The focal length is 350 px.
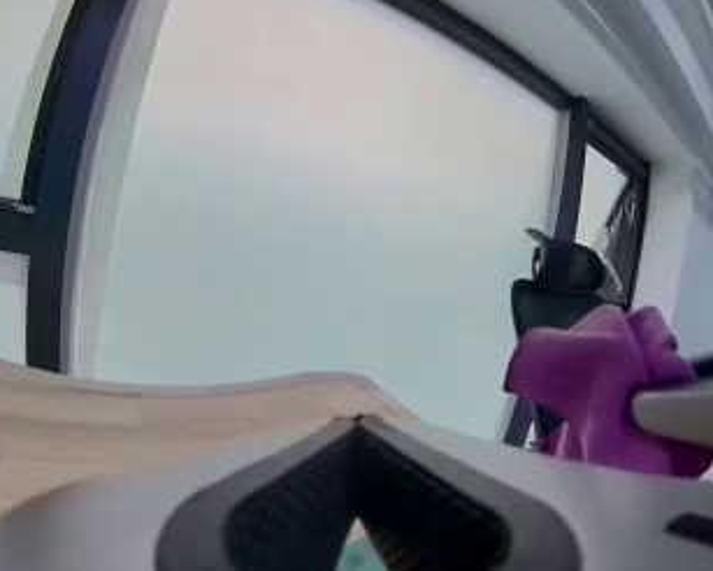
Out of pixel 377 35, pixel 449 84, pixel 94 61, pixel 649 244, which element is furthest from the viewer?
pixel 649 244

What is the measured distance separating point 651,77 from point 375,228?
136.7 centimetres

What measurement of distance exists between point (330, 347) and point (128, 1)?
3.254 feet

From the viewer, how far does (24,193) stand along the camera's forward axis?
51.7 centimetres

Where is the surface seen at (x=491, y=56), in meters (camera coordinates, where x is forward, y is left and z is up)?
(1.022, -0.476, 0.783)

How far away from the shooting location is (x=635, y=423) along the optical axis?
157 millimetres

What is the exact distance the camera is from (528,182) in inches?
48.84

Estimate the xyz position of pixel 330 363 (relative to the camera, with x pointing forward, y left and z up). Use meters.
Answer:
(1.010, 0.073, -0.227)

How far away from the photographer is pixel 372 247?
3.253ft

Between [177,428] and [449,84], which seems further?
[449,84]

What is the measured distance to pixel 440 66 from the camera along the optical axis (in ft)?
3.19

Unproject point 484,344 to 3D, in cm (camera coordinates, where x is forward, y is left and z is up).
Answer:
(129.2, -48.2, -22.9)

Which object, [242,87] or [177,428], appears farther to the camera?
[242,87]

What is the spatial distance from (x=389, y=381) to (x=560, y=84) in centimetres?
132.1

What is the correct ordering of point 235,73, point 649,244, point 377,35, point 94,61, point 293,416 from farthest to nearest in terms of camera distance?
point 649,244
point 377,35
point 235,73
point 94,61
point 293,416

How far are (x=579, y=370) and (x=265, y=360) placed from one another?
2.752 ft

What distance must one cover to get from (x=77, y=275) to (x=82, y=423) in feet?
1.71

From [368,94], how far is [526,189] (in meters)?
0.73

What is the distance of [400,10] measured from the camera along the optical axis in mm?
870

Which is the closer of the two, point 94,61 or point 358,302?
point 94,61

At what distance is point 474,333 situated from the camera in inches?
49.34

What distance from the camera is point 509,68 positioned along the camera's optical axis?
41.87 inches

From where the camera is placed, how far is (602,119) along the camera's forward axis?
1.32 metres
